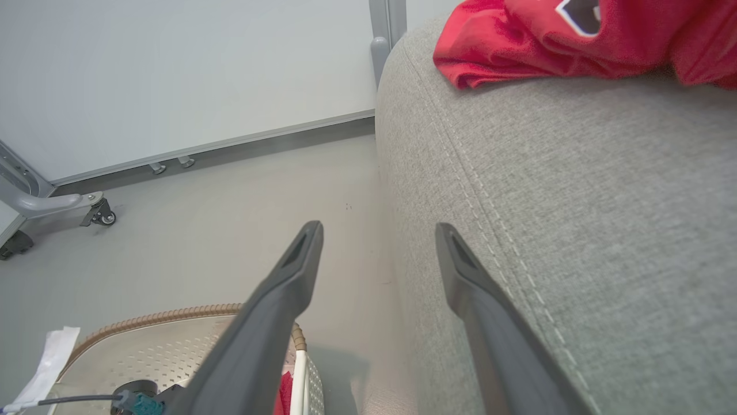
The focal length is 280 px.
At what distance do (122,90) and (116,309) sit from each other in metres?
0.47

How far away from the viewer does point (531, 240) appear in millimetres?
107

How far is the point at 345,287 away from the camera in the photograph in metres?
0.47

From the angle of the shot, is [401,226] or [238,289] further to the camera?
[238,289]

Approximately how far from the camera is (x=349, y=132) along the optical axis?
2.588 feet

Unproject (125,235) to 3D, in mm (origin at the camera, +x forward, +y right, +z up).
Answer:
(651, -573, -70)

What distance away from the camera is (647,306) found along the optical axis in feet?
0.25

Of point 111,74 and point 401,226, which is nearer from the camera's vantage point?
point 401,226

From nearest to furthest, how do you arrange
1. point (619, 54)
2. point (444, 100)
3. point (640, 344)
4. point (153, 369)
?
point (640, 344) → point (619, 54) → point (444, 100) → point (153, 369)

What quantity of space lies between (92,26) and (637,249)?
2.745ft

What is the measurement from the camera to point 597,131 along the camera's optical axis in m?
0.12

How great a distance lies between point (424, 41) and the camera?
258 mm

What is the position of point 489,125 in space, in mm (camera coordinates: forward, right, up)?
(150, 65, 43)

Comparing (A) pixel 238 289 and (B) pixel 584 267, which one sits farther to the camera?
(A) pixel 238 289

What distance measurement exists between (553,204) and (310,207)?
54.1 cm

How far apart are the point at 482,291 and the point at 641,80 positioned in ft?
0.44

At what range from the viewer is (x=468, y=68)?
0.17 meters

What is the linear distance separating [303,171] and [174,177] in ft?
1.29

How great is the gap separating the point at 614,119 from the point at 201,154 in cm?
95.0

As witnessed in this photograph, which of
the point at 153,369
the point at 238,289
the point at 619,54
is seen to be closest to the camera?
the point at 619,54

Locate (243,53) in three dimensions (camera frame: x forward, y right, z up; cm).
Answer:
(58.9, -26.3, 32.4)

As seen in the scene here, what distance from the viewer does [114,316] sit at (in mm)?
509

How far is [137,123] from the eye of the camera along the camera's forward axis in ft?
2.16
